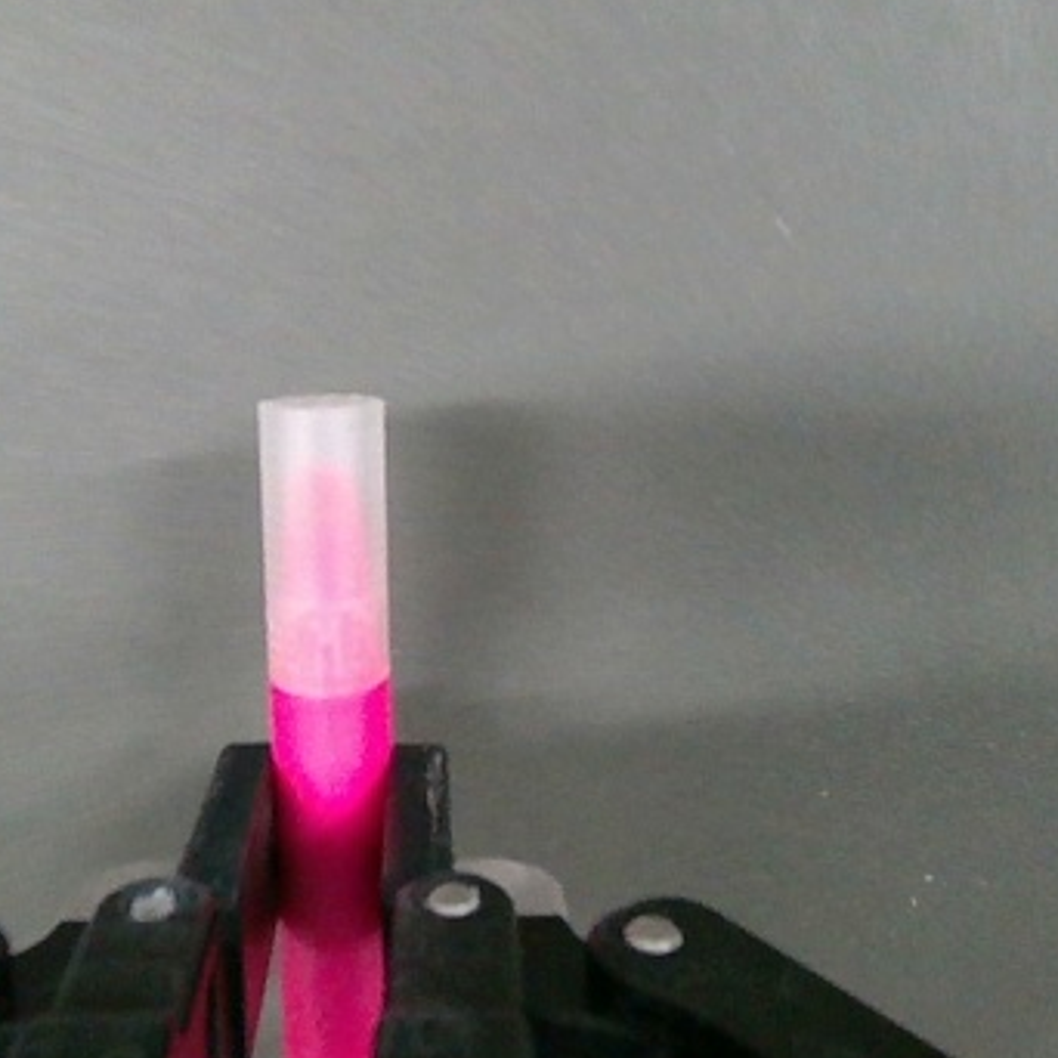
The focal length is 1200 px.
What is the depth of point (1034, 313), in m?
0.19
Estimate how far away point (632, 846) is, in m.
0.19
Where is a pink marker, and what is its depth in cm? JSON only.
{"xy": [323, 477], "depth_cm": 14.1}
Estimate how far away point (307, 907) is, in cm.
14.7
